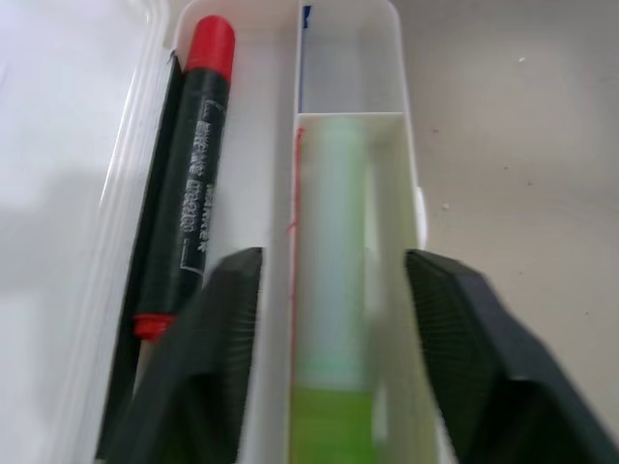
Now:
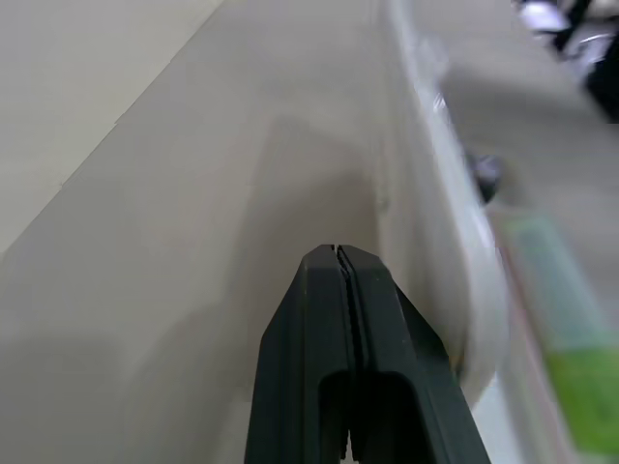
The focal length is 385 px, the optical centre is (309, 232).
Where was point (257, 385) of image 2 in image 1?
on the gripper
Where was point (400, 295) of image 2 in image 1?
on the gripper
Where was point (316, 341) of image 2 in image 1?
on the gripper
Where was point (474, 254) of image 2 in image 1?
moved
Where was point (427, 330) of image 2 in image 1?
on the gripper
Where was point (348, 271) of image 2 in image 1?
on the gripper
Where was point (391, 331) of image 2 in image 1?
on the gripper
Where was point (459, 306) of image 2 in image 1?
moved
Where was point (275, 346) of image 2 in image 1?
on the gripper
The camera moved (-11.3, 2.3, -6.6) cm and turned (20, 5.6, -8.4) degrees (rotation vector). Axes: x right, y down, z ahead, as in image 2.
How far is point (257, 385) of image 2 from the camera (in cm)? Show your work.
Same point in image 1: it moves with the camera, so can't triangulate
Estimated depth ~ 6.0 cm
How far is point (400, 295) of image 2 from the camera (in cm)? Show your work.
Same point in image 1: it moves with the camera, so can't triangulate
Estimated depth ~ 7.5 cm
